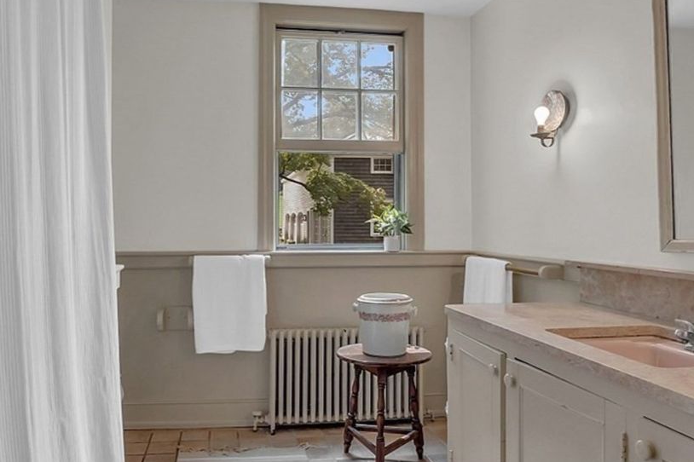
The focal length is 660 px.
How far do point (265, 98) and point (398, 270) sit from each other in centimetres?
129

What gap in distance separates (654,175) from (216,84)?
2440 millimetres

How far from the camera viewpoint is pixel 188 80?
12.3ft

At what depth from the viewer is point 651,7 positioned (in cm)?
231

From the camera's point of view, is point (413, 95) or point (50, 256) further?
point (413, 95)

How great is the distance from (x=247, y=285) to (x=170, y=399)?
32.0 inches

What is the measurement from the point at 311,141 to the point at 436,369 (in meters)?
1.58

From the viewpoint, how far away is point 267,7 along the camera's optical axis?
3.80m

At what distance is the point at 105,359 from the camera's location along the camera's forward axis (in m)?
1.98

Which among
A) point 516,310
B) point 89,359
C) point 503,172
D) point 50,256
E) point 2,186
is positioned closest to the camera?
point 2,186

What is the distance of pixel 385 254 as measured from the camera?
3.91 metres

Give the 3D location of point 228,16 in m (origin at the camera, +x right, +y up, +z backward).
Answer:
(-0.68, 1.24, -3.79)

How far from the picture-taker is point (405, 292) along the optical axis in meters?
3.96

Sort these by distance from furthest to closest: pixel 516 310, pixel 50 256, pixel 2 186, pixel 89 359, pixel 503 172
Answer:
pixel 503 172 > pixel 516 310 > pixel 89 359 > pixel 50 256 > pixel 2 186

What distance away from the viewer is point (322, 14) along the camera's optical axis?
12.6 feet

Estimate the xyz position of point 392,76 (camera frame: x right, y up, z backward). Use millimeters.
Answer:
(283, 960, -4053)

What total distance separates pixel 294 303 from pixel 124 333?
3.19ft

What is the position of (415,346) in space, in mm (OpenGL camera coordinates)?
(373, -625, -3552)

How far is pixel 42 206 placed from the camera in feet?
4.93

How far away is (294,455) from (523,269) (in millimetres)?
1481

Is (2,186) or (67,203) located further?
(67,203)

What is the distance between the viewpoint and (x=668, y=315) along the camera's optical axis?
227 centimetres
